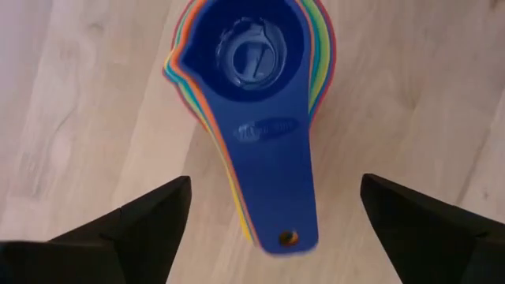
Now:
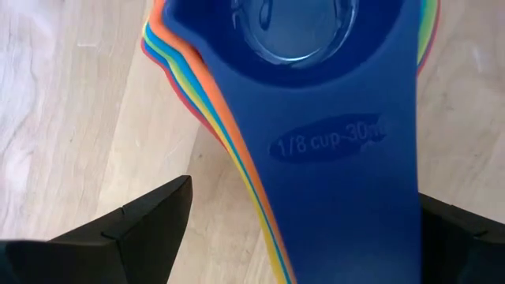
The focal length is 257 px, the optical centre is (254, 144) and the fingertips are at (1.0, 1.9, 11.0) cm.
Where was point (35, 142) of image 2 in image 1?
[75, 131]
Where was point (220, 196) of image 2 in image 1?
[209, 176]
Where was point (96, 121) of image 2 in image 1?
[122, 115]
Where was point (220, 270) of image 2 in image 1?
[208, 230]
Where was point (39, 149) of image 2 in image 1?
[78, 137]
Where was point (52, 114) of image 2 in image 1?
[89, 111]
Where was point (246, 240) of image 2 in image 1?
[227, 209]
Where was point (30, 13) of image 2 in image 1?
[77, 39]
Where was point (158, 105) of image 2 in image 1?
[168, 106]
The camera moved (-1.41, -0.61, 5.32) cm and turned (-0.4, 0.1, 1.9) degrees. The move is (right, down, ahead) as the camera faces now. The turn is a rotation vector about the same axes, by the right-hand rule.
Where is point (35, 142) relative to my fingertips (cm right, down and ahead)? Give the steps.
In image 1: (75, 131)
Lens distortion: small
Corrected for the turn = (75, 131) rotated by (0.4, -0.1, -1.9) degrees = (74, 135)
Disparity in x = 74 - 35 = 39 px
Pixels from centre = 74 - 254 = -180 px
Depth = (focal length * move right - pixels from centre * move ahead) / disparity = (257 * (-1.41) - (-180) * 5.32) / 39 = (-362.37 - (-957.6)) / 39 = 595.23 / 39 = 15.3 cm
Right of the camera: about -13.2 cm
Down from the camera: about -0.1 cm
Offset = (right, down, depth) - fingertips = (-13.2, -0.1, 15.3) - (1.0, 1.9, 11.0) = (-14.2, -2.0, 4.3) cm
Is that point where the fingertips would close? no
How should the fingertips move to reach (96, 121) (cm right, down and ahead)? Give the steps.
In image 1: (122, 115)
Lens distortion: small
Corrected for the turn = (122, 115) rotated by (0.4, -0.1, -1.9) degrees = (120, 118)
Disparity in x = 120 - 96 = 24 px
Pixels from centre = 120 - 254 = -134 px
Depth = (focal length * move right - pixels from centre * move ahead) / disparity = (257 * (-1.41) - (-134) * 5.32) / 24 = (-362.37 - (-712.88)) / 24 = 350.51 / 24 = 14.6 cm
Right of the camera = (x - centre x) * depth / focal length = (96 - 254) * 14.6 / 257 = -9.0 cm
Down from the camera = (y - centre y) * depth / focal length = (121 - 144) * 14.6 / 257 = -1.3 cm
Offset = (right, down, depth) - fingertips = (-9.0, -1.3, 14.6) - (1.0, 1.9, 11.0) = (-10.0, -3.2, 3.6) cm
Is that point where the fingertips would close? no
